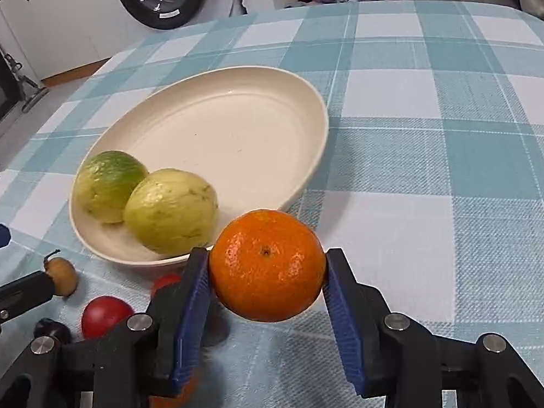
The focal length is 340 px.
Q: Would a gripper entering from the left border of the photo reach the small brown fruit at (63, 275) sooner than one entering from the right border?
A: Yes.
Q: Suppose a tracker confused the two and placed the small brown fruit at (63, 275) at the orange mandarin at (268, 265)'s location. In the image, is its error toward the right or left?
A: Right.
